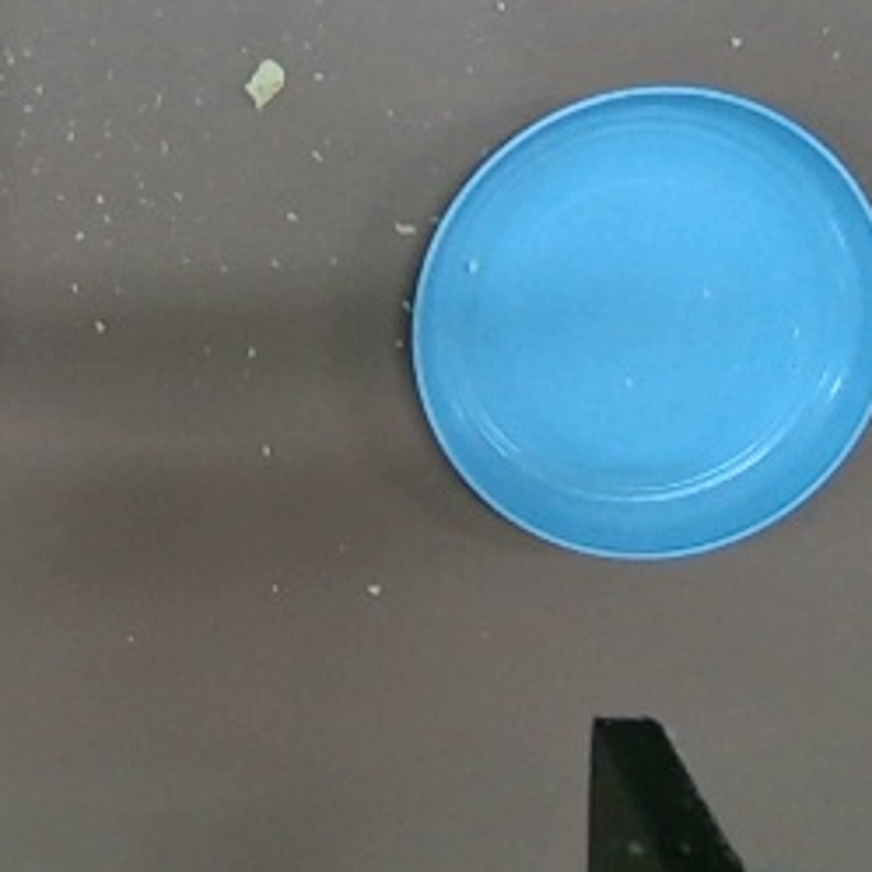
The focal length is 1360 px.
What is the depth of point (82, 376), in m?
0.578
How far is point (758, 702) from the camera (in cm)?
60.5
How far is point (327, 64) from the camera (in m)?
0.557
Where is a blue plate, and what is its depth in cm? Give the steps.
Position in the image: (656, 288)
Edges: (654, 89), (654, 555)
Span in pixels = 555 - 89 = 466 px
True span: about 19.6 cm
Distance = focal length * true span / span in pixels = 1360 * 19.6 / 466 = 57.2 cm
